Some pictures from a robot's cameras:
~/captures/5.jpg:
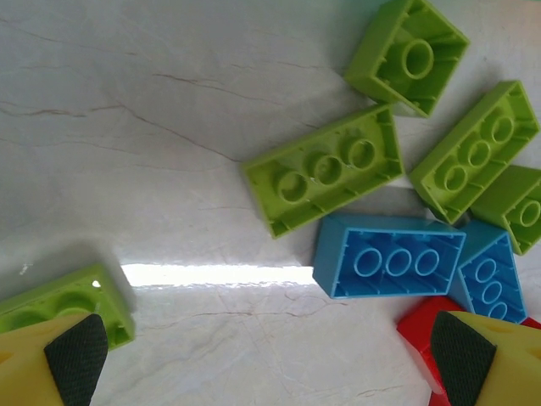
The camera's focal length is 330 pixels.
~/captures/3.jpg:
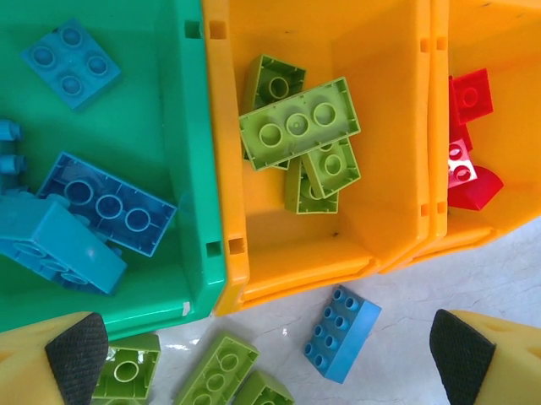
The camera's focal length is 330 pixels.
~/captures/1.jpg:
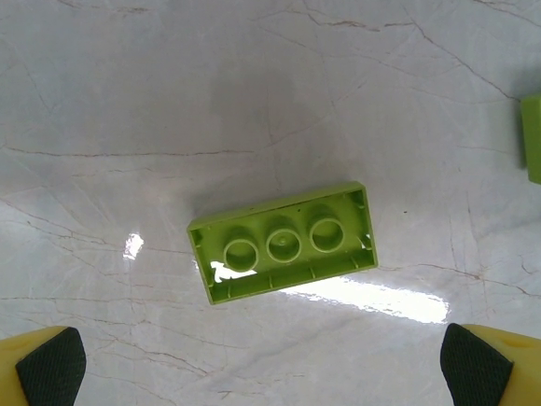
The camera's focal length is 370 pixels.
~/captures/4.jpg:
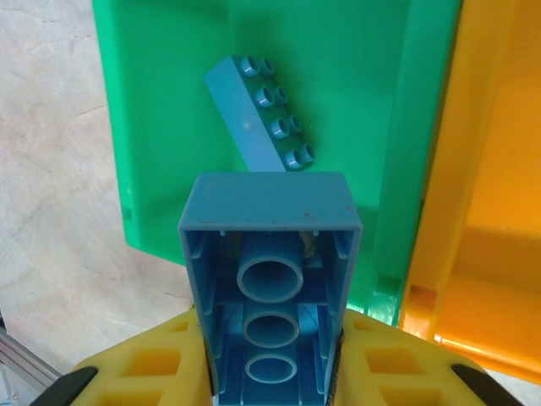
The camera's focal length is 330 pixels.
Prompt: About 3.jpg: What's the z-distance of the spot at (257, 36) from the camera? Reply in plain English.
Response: The camera is separated from the spot at (257, 36) by 21.0 centimetres.

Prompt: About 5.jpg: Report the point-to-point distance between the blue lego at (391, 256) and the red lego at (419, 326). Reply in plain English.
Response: Between the blue lego at (391, 256) and the red lego at (419, 326), the distance is 6.1 centimetres.

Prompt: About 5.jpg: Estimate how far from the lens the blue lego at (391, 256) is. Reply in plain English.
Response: The blue lego at (391, 256) is at a depth of 14.2 centimetres.

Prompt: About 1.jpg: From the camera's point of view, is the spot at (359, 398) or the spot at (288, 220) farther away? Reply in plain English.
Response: Of the spot at (288, 220) and the spot at (359, 398), the more remote from the camera is the spot at (359, 398).

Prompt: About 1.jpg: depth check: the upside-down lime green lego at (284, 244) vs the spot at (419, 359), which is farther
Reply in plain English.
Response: Seen from the camera, of the upside-down lime green lego at (284, 244) and the spot at (419, 359) the further one is the spot at (419, 359).

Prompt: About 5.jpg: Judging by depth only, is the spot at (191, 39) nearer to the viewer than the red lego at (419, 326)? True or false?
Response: true

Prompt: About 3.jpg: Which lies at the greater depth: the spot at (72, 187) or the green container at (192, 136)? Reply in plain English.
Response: From the camera's viewpoint, the farther of the spot at (72, 187) and the green container at (192, 136) is the spot at (72, 187).

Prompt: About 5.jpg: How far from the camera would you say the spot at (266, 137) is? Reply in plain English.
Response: In camera coordinates, the spot at (266, 137) has a depth of 13.3 centimetres.

